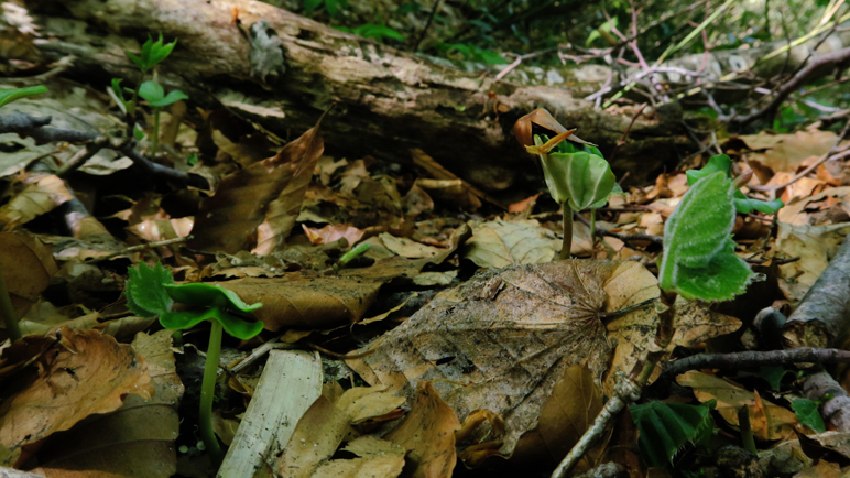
Prompt: Compute the depth of the dry fallen leaf at 510,337 in camera coordinates. Tell me briefly.
Response: The dry fallen leaf at 510,337 sits about 12 inches away.

Prompt: How far away does the decaying wood log at 295,69 sit from the point where this was shot? Tell me briefly.
Response: The decaying wood log at 295,69 sits about 25 inches away.

Prompt: How much further from the camera does point 406,89 appear to be than point 535,315? Tell me briefly.
Response: About 13 inches.

Prompt: how far is the decaying wood log at 295,69 from the dry fallen leaf at 510,337 in real life
Tell me briefly.
Response: They're about 17 inches apart.

Prompt: Tell me the distance between the camera and the young sprout at 188,316. Tell me briefly.
Response: It's 9 inches away.

